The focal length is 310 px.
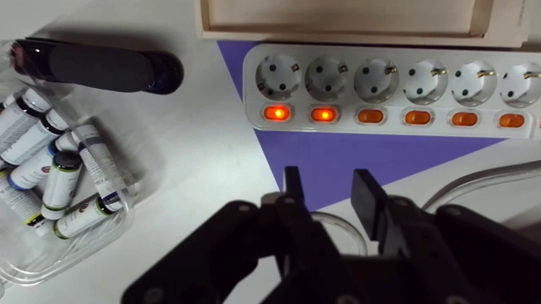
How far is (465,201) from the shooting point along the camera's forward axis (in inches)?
13.21

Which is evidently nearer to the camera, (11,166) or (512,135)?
(512,135)

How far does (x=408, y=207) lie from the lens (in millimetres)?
126

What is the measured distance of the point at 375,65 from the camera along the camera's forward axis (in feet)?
0.908

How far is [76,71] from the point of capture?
24.9 centimetres

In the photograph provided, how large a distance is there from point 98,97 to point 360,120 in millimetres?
255

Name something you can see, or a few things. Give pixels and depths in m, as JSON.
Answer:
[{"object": "dark stapler", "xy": [101, 67], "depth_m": 0.247}, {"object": "purple sheet", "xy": [338, 152], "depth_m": 0.322}, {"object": "end switch", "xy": [276, 112], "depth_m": 0.274}]

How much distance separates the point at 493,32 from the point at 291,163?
213 mm

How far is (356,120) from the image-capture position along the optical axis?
0.278 metres

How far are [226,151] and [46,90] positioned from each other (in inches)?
6.72

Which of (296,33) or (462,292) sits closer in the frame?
(462,292)

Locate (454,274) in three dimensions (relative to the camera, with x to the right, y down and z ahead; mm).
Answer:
(46, 30, 78)

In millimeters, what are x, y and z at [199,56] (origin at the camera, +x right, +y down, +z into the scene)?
(-70, -94, 299)

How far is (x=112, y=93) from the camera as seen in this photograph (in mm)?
307

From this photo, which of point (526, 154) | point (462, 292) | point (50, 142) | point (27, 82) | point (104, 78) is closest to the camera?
point (462, 292)

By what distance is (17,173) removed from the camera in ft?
1.003

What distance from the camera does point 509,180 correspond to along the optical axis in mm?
326

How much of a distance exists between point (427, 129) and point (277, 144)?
0.141 m
